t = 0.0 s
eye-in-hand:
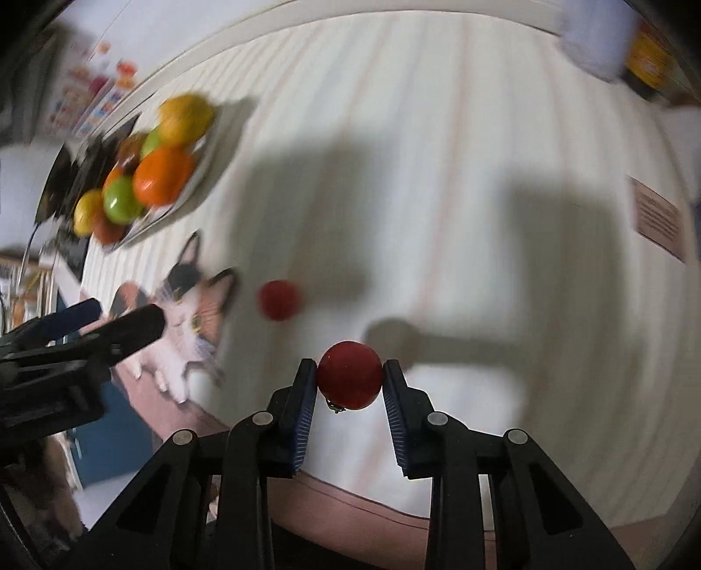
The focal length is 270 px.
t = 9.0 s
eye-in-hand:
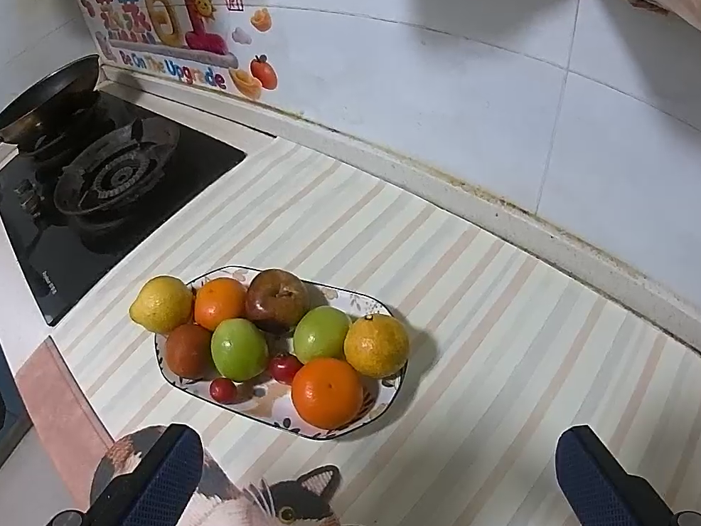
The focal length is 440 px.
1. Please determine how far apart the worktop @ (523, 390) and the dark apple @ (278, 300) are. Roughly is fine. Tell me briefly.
A string stretched from the worktop @ (523, 390) to the dark apple @ (278, 300) would measure 25 centimeters.
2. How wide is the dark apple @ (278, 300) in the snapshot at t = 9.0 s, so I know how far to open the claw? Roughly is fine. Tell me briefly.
The dark apple @ (278, 300) in the snapshot at t = 9.0 s is roughly 6 centimeters across.
